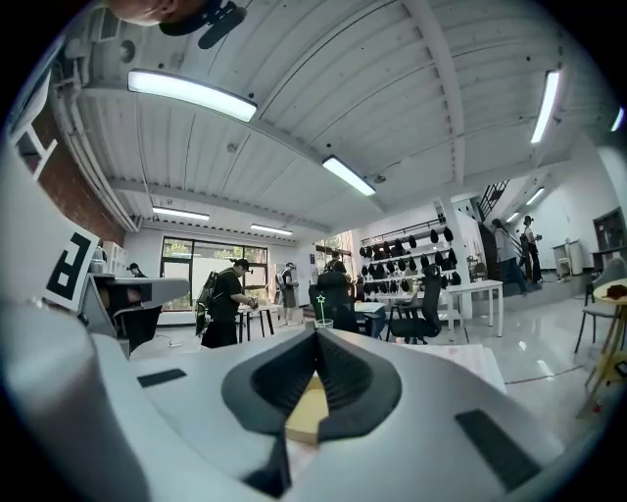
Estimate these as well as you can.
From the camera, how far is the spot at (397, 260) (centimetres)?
292.5 centimetres.
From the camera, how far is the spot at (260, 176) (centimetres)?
244.0 centimetres.
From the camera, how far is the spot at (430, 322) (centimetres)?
137.1 centimetres.
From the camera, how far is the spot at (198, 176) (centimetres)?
209.4 centimetres.
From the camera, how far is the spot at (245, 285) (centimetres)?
518.1 centimetres.
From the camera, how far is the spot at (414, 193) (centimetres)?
315.6 centimetres.
